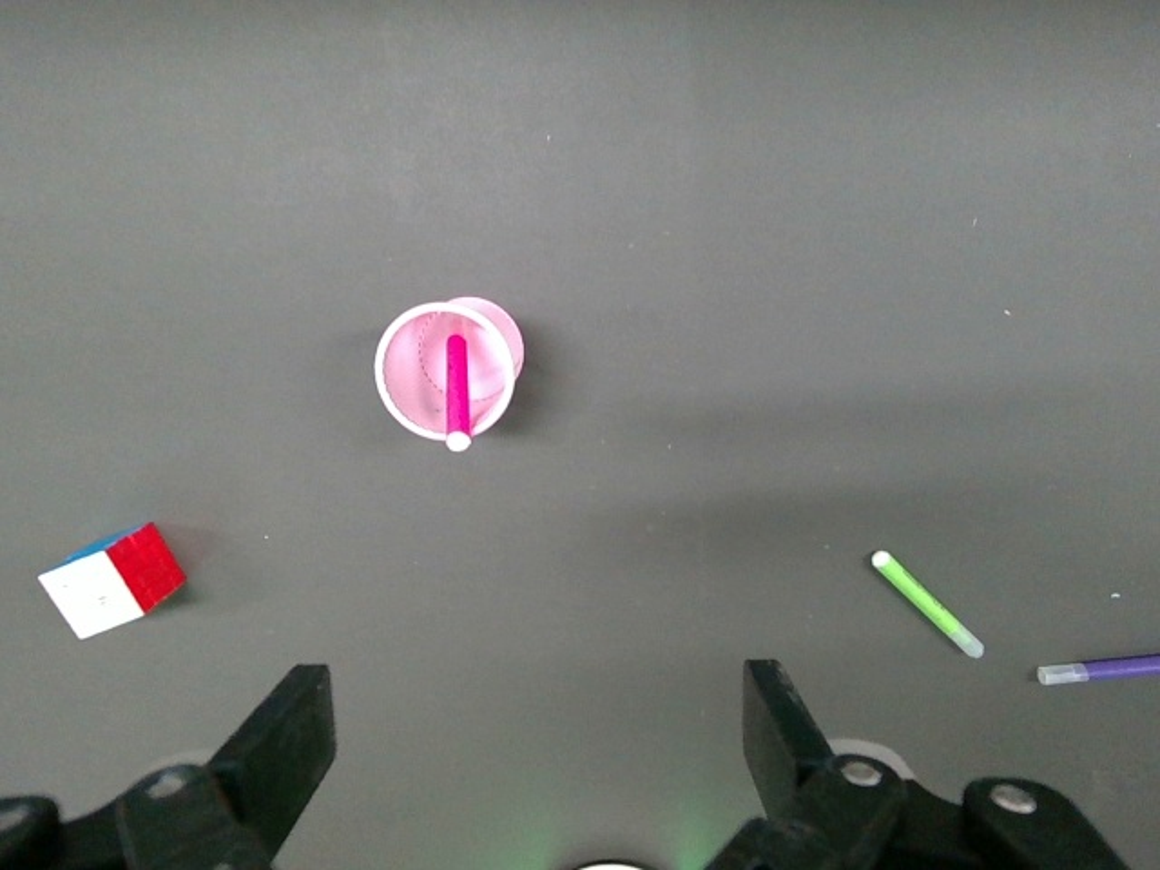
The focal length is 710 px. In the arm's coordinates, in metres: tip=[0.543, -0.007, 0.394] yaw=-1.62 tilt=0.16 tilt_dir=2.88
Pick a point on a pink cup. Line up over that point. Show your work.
Pink cup: pixel (412, 381)
Going straight down, the gripper lands at: (588, 400)
Gap right in the image ≈ -0.126 m
Gap up in the image ≈ 0.024 m
Image right, in the arm's axes = (cos(yaw), sin(yaw)) = (cos(-1.62), sin(-1.62)) = (-0.049, -0.999)
Image up, in the arm's axes = (-sin(yaw), cos(yaw)) = (0.999, -0.049)
Move = gap right × image right + gap up × image up = -0.126 × (-0.049, -0.999) + 0.024 × (0.999, -0.049) = (0.030, 0.125) m
Target = tip + move = (0.543, -0.007) + (0.030, 0.125) = (0.573, 0.118) m
Length of the move = √(0.030² + 0.125²) = 0.129 m
Already lined up (within 0.02 m)? 0.129 ≥ 0.02, so no
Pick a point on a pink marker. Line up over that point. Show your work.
Pink marker: pixel (457, 345)
Going straight down, the gripper lands at: (588, 400)
Gap right in the image ≈ -0.092 m
Gap up in the image ≈ 0.050 m
Image right, in the arm's axes = (cos(yaw), sin(yaw)) = (cos(-1.62), sin(-1.62)) = (-0.049, -0.999)
Image up, in the arm's axes = (-sin(yaw), cos(yaw)) = (0.999, -0.049)
Move = gap right × image right + gap up × image up = -0.092 × (-0.049, -0.999) + 0.050 × (0.999, -0.049) = (0.054, 0.089) m
Target = tip + move = (0.543, -0.007) + (0.054, 0.089) = (0.597, 0.082) m
Length of the move = √(0.054² + 0.089²) = 0.104 m
Already lined up (within 0.02 m)? 0.104 ≥ 0.02, so no
